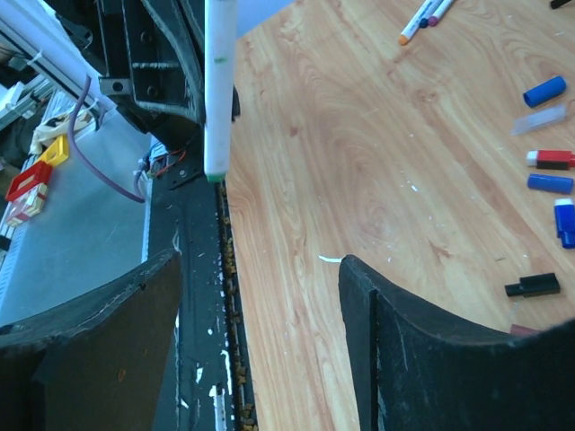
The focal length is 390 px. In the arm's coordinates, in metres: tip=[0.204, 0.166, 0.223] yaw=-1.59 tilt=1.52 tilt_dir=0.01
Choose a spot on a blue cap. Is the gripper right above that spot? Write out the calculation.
Blue cap: at (546, 183)
Going straight down, the gripper lands at: (392, 378)
Gap right in the image: about 0.152 m
Gap up in the image: about 0.131 m
Image right, in the arm's axes = (cos(yaw), sin(yaw)) = (cos(-1.59), sin(-1.59)) = (-0.019, -1.000)
Image up, in the arm's axes = (-sin(yaw), cos(yaw)) = (1.000, -0.019)
Move = gap right * image right + gap up * image up = 0.152 * (-0.019, -1.000) + 0.131 * (1.000, -0.019) = (0.128, -0.154) m
Target = tip + move = (0.204, 0.166) + (0.128, -0.154) = (0.332, 0.012) m
Length of the move = sqrt(0.128^2 + (-0.154)^2) = 0.200 m
Lined up (within 0.02 m)? 0.200 >= 0.02, so no
